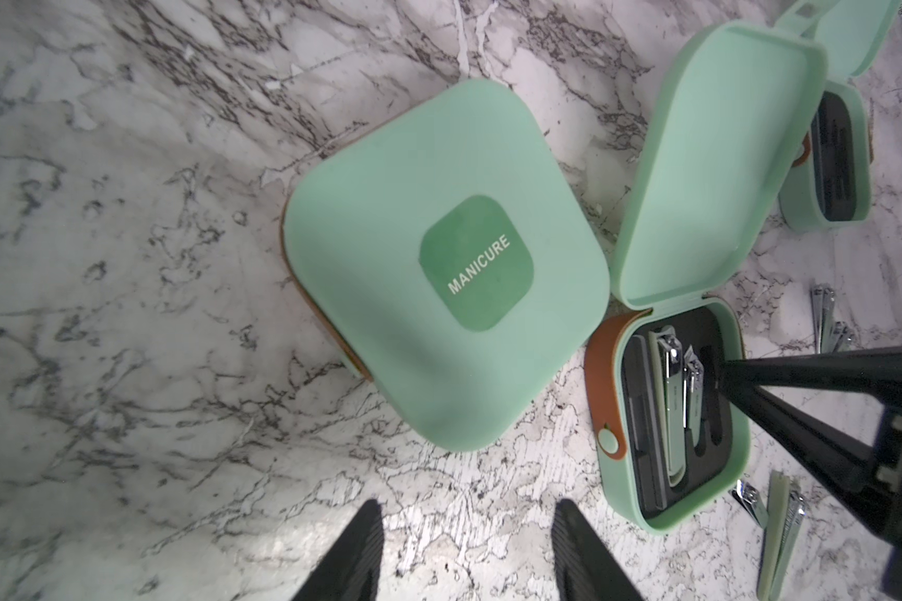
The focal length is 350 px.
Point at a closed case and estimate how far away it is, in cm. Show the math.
Position in the image: (445, 265)
Edge pixels: (373, 131), (535, 395)
Apparent span = sqrt((535 - 373)**2 + (395 - 131)**2) = 310 px
Real span ~ 10.2 cm
Depth = focal length * real span / apparent span = 350 * 10.2 / 310 = 11.5 cm
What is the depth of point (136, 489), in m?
0.10
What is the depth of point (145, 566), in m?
0.11
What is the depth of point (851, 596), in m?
0.31
